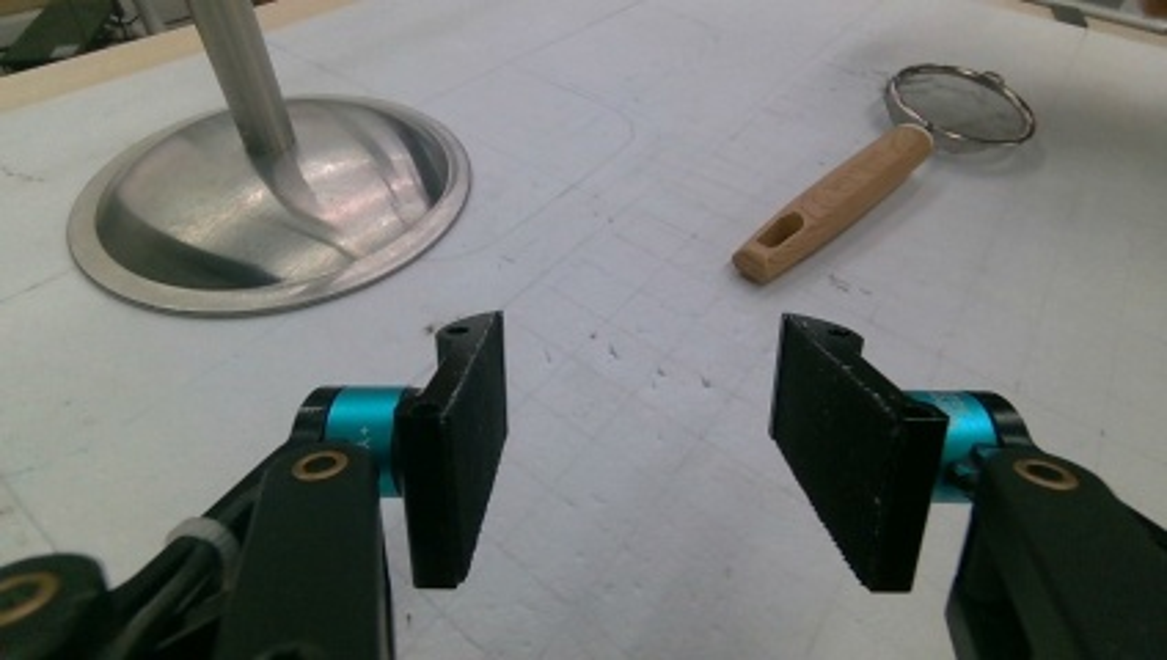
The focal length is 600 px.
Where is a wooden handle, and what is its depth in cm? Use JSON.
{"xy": [860, 182], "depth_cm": 23.3}
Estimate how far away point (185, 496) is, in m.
0.15
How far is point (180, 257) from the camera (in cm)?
20.6
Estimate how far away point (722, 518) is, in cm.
15.6
